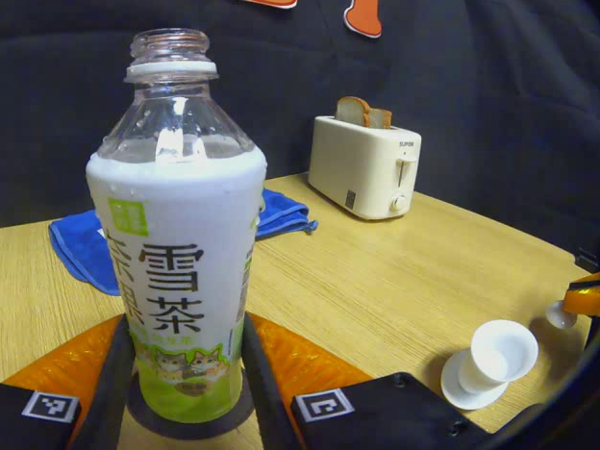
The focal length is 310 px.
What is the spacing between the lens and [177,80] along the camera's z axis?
0.074 meters

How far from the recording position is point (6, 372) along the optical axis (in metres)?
0.131

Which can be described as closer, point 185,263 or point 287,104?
point 185,263

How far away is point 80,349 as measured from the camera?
0.091 metres

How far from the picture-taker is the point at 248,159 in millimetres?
83

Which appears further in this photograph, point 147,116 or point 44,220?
point 44,220

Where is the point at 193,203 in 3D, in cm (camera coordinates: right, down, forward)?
(-2.7, -0.6, 7.4)

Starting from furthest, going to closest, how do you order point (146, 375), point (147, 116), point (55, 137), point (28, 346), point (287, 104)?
point (287, 104), point (55, 137), point (28, 346), point (146, 375), point (147, 116)

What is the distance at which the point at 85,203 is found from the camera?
371mm

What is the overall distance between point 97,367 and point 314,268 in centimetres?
28.5

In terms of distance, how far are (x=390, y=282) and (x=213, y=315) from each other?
0.288 metres

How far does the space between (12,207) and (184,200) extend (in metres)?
0.422

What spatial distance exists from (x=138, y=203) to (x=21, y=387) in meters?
0.078

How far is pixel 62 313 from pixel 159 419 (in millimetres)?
165

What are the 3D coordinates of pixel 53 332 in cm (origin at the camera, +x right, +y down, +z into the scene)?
(-20.2, 12.1, 19.3)

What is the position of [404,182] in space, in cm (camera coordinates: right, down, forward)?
(16.8, -6.8, 46.2)

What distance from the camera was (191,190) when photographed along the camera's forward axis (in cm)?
7.2

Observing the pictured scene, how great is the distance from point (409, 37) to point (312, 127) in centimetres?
52.9

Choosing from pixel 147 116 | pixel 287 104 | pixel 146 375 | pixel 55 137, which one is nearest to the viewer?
pixel 147 116

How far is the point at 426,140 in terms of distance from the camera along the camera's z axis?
0.864 metres

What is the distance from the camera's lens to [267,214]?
426mm

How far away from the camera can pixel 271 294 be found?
0.303m
